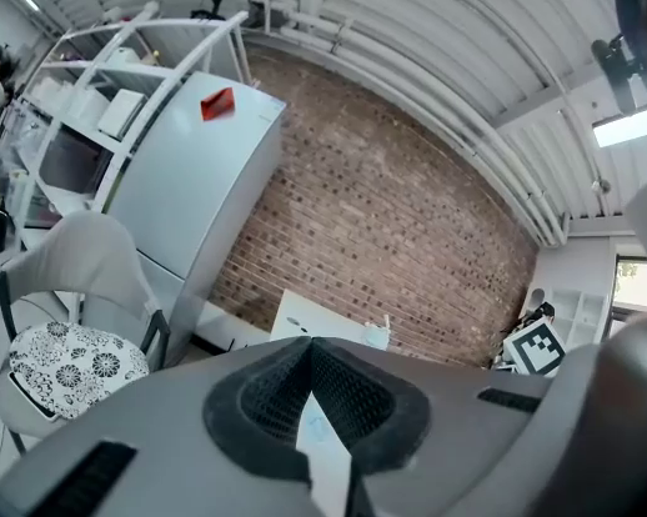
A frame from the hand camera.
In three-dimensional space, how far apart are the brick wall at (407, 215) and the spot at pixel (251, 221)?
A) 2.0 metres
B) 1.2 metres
B
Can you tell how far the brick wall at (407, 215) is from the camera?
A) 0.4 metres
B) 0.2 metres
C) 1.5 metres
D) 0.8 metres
C
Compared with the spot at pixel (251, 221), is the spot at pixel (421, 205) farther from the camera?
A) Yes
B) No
A
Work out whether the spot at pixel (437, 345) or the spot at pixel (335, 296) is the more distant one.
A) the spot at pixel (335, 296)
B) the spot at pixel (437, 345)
B
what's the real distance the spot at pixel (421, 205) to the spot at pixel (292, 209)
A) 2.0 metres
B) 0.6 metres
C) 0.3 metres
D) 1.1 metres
D
